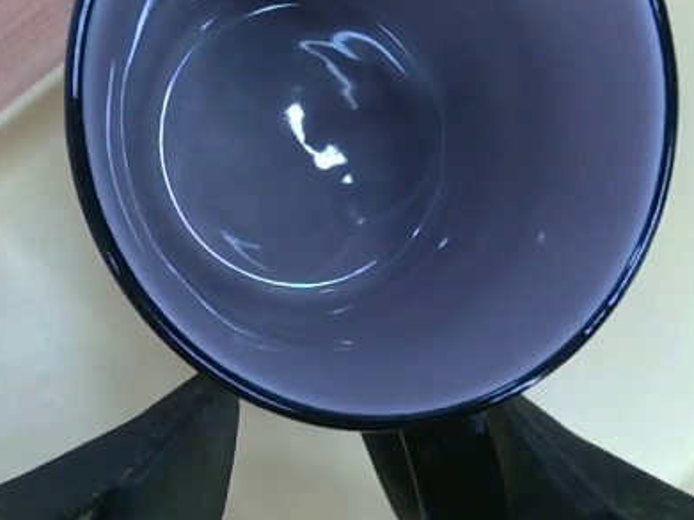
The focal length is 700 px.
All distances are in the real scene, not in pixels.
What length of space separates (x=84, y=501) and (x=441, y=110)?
11.7 centimetres

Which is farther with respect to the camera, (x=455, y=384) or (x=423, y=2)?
(x=423, y=2)

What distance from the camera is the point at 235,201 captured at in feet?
0.543

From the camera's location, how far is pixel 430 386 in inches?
4.13

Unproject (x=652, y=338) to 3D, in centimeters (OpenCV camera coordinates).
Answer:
(9.4, 2.4, 21.0)

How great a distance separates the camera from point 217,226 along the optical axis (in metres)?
0.164

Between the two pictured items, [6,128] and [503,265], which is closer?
[503,265]

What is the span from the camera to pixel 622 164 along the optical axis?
111mm

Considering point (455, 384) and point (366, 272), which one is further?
point (366, 272)

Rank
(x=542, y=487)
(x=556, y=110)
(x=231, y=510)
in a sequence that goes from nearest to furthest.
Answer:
(x=542, y=487)
(x=556, y=110)
(x=231, y=510)

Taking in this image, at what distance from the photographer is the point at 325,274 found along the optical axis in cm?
16.9

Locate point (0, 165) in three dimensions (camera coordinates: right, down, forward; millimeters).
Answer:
(-80, -22, 163)

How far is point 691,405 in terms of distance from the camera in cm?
21.5

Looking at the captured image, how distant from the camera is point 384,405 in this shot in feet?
0.327

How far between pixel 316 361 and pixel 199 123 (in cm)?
7.4

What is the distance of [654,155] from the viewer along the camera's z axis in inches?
4.18

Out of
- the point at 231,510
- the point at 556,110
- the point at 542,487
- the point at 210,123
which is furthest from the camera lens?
the point at 231,510

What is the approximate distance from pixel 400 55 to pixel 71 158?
9.4cm

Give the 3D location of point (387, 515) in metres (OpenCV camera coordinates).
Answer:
(0.012, 0.073, 0.195)

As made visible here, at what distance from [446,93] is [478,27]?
0.070 feet

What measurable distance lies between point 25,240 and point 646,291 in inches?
6.81

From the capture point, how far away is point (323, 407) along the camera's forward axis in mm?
96

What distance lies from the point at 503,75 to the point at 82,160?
8.6cm
